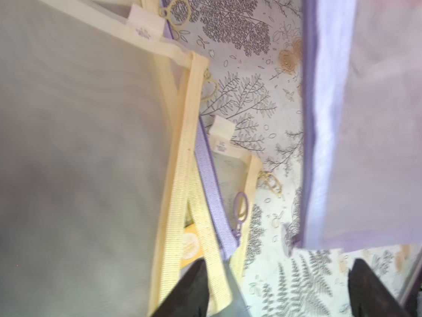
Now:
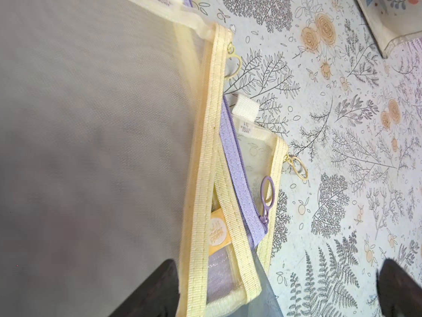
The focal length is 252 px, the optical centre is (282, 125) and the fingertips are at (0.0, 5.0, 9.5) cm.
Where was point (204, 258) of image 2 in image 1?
[176, 270]
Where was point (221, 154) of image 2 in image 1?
[196, 173]
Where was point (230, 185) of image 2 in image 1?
[203, 201]
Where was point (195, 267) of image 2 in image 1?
[166, 279]
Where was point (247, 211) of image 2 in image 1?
[220, 225]
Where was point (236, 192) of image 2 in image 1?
[209, 208]
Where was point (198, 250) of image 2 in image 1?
[170, 263]
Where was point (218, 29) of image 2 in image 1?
[195, 58]
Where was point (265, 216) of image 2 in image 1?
[238, 230]
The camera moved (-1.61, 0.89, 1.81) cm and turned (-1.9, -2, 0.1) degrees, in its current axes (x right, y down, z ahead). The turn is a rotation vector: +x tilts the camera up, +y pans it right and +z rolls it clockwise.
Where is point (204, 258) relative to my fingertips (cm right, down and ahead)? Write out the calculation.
In image 1: (176, 270)
Lens distortion: small
Corrected for the turn = (176, 270) rotated by (1.9, 2, -0.1) degrees = (188, 257)
Disparity in x = 188 − 204 = -16 px
Pixels from centre = 188 − 282 = -94 px
Depth = (focal length × move right − pixels from centre × move ahead) ÷ disparity = (252 × (-1.61) − (-94) × 1.81) ÷ (-16) = (-405.72 − (-170.14)) ÷ (-16) = -235.58 ÷ (-16) = 14.7 cm
Right of the camera ≈ -4.6 cm
Down from the camera ≈ 7.3 cm
Offset = (right, down, depth) − fingertips = (-4.6, 7.3, 14.7) − (0.0, 5.0, 9.5) = (-4.6, 2.3, 5.2) cm
Between the fingers? no
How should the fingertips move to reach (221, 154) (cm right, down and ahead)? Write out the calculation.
In image 1: (196, 173)
Lens distortion: small
Corrected for the turn = (196, 173) rotated by (1.9, 2, -0.1) degrees = (206, 164)
Disparity in x = 206 − 221 = -15 px
Pixels from centre = 206 − 282 = -76 px
Depth = (focal length × move right − pixels from centre × move ahead) ÷ disparity = (252 × (-1.61) − (-76) × 1.81) ÷ (-15) = (-405.72 − (-137.56)) ÷ (-15) = -268.16 ÷ (-15) = 17.9 cm
Right of the camera ≈ -4.3 cm
Down from the camera ≈ 1.9 cm
Offset = (right, down, depth) − fingertips = (-4.3, 1.9, 17.9) − (0.0, 5.0, 9.5) = (-4.3, -3.1, 8.4) cm
Between the fingers? no
